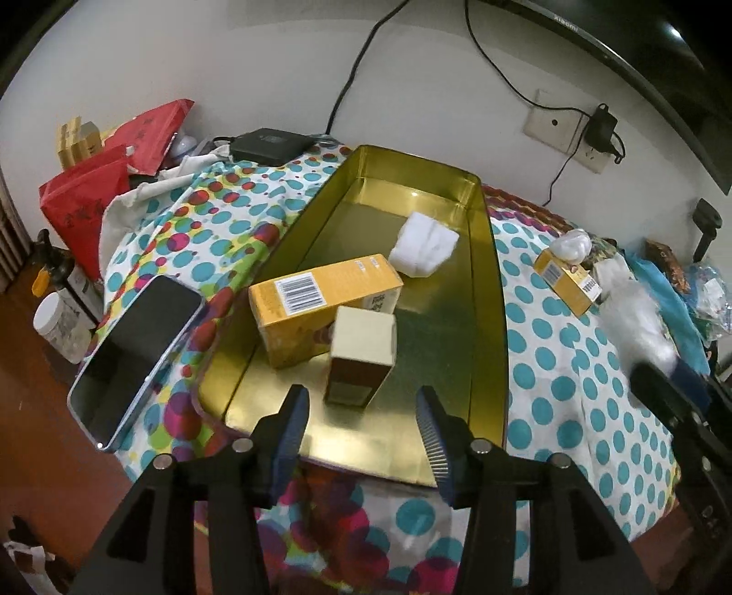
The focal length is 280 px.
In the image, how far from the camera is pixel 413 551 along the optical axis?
0.381 ft

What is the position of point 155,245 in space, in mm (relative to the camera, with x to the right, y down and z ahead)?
(-210, -70, 224)

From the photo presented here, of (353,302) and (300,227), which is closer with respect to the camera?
(353,302)

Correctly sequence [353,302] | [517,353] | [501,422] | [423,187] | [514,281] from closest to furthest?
[501,422] → [353,302] → [517,353] → [514,281] → [423,187]

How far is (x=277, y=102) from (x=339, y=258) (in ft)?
1.123

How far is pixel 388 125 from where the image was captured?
36.2 centimetres

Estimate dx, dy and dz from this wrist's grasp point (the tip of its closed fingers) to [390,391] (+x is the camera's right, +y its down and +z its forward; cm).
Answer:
(1.9, 1.5, 4.5)

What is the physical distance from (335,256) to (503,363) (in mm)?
162

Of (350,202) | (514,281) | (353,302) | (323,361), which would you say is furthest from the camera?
(350,202)

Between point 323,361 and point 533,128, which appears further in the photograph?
point 533,128

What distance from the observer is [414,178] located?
1.029 ft

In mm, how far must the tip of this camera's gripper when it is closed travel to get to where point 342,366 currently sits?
17

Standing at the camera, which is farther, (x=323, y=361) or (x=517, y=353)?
(x=517, y=353)

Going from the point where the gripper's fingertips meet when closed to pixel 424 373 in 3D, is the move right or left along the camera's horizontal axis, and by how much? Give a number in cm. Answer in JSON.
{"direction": "right", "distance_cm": 4.4}

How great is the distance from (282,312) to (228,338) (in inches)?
1.29

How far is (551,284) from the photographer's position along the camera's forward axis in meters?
0.262

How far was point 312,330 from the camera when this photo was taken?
0.154m

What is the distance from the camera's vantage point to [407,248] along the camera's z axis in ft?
0.681

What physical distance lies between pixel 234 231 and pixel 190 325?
0.387 feet

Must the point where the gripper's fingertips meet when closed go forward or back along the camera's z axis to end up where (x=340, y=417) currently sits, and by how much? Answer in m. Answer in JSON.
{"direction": "forward", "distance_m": 0.031}

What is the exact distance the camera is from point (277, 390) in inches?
6.46

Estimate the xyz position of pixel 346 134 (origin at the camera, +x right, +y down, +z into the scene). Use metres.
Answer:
(-0.023, -0.291, 0.386)

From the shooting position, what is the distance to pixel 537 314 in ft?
0.774

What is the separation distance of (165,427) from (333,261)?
0.183 metres

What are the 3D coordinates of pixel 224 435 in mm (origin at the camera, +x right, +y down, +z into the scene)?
(-82, 74, 143)

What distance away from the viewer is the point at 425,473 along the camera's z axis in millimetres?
145

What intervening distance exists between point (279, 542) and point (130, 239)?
362 millimetres
